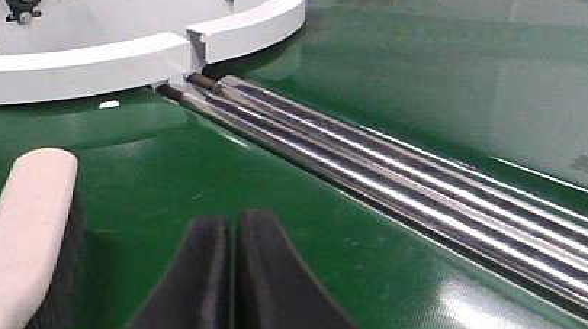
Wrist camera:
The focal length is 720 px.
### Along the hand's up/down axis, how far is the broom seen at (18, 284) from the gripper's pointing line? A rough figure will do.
A correction of 12 centimeters down.

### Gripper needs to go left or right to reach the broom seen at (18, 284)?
Left for the broom seen at (18, 284).

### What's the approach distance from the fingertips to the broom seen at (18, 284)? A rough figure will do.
Estimated 15 centimeters.

